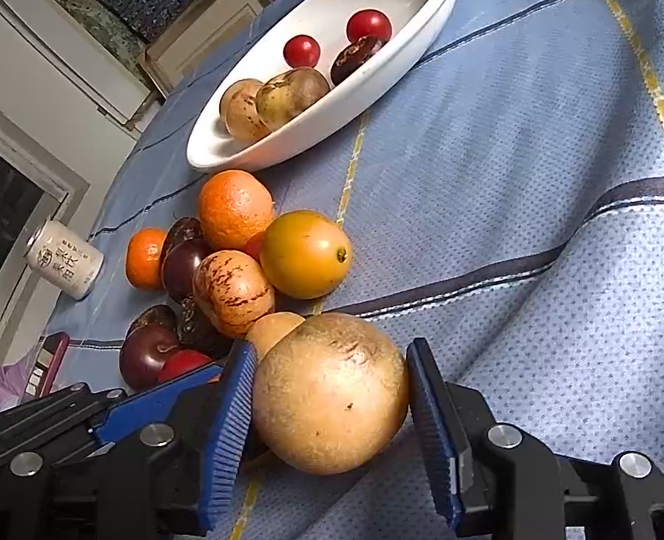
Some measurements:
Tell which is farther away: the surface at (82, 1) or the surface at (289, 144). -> The surface at (82, 1) is more distant.
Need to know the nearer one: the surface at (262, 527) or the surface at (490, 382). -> Looks like the surface at (490, 382).
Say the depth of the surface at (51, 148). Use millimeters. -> Somewhere near 1326 mm.
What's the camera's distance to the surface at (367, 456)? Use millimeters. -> 111 mm.
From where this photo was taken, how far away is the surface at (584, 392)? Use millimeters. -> 101 mm, roughly.
